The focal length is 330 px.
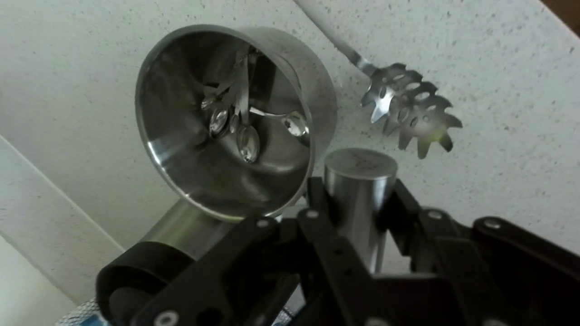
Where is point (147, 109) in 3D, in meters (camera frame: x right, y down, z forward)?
(-0.132, -0.050, 0.302)

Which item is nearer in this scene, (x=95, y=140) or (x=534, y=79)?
(x=534, y=79)

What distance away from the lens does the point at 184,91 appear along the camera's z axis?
1.152 ft

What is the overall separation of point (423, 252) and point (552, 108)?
0.244 meters

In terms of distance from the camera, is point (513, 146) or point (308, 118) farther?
point (513, 146)

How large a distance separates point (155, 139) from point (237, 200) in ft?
0.320

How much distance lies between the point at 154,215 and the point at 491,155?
465 mm

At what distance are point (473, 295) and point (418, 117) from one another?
23.9cm

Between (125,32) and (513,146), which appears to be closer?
(513,146)

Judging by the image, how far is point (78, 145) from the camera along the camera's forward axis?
519mm

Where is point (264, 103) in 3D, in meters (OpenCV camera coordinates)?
(-0.029, -0.065, 0.359)

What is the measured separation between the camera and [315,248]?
0.098m

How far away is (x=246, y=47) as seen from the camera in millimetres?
311

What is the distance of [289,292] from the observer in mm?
319

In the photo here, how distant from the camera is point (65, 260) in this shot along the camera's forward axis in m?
0.691

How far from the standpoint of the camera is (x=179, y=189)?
31.9cm

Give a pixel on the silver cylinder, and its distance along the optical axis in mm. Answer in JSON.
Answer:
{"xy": [360, 195], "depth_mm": 143}

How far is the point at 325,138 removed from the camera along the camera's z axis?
1.002 feet
